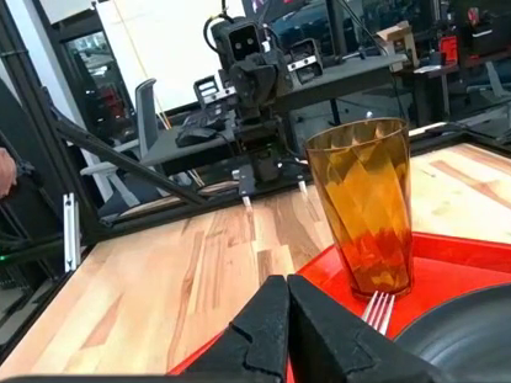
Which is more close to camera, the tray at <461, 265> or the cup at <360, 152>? the cup
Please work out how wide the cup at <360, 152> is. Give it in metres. 0.073 metres
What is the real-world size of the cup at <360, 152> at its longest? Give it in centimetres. 16.7 centimetres
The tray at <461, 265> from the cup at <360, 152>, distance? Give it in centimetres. 18.1 centimetres
